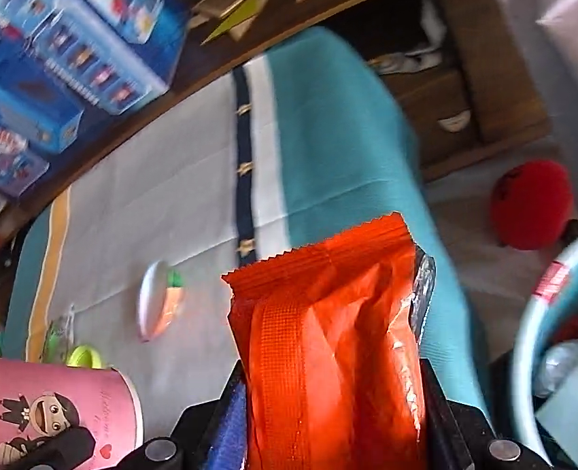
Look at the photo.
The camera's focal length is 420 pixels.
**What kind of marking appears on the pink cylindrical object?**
Cartoon characters and small hearts

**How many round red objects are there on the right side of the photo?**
There is one round red object on the right side.

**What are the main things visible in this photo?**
A shiny packet, a striped cloth, a pink cylindrical object, blue boxes and a round red object are visible.

**distance camera the red ball at x=534, y=204
(Unit: cm)**
58.6cm

